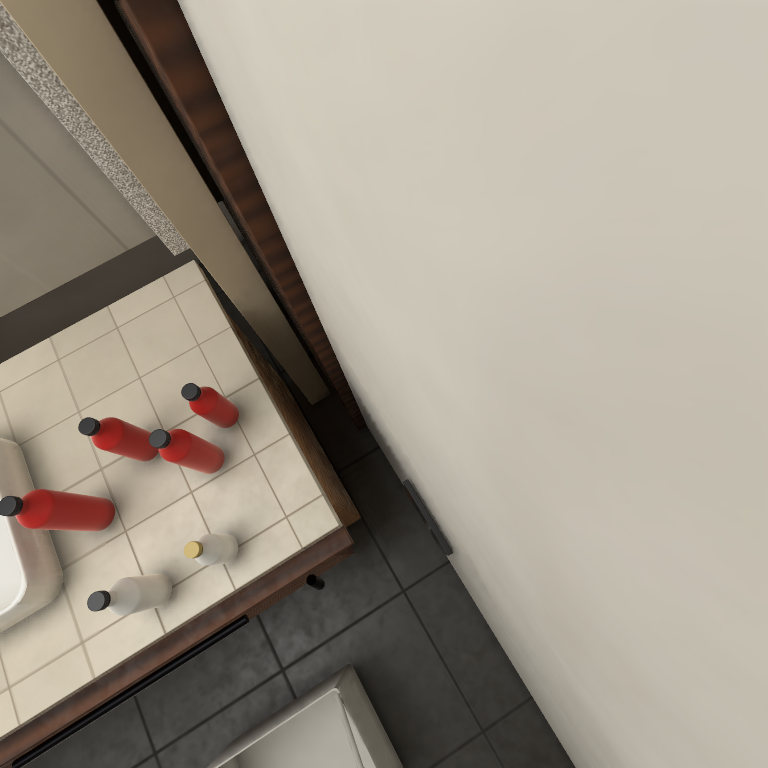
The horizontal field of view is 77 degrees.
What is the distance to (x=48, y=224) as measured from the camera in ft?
3.236

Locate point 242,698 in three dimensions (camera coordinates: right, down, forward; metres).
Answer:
(-0.494, 1.097, 1.666)

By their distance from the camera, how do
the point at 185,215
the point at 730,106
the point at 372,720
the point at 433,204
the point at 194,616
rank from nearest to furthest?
the point at 730,106
the point at 433,204
the point at 185,215
the point at 194,616
the point at 372,720

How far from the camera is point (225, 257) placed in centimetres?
100.5

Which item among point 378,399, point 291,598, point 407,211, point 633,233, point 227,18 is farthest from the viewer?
point 291,598

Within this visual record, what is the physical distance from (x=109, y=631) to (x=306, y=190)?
0.968m

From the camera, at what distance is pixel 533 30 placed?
82 millimetres

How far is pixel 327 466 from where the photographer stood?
1677 mm

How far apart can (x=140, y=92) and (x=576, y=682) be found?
887 millimetres

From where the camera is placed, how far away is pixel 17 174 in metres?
0.876

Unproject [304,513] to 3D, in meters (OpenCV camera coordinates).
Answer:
(-0.161, 0.263, 0.969)

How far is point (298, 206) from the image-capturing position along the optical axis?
0.431 m

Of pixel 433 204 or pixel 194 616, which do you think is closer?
pixel 433 204

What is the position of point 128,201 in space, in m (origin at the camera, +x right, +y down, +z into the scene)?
(-0.508, -0.363, 0.950)

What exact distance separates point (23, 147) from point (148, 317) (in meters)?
0.400

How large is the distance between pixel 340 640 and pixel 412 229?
1806 mm

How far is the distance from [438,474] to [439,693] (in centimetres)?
142.3

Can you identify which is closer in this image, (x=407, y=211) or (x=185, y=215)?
(x=407, y=211)

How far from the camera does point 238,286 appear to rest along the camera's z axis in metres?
1.106

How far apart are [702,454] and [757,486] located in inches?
0.46

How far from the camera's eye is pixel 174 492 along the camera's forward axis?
100.2 centimetres

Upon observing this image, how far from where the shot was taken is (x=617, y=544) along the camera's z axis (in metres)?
0.175

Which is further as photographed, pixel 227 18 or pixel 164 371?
pixel 164 371
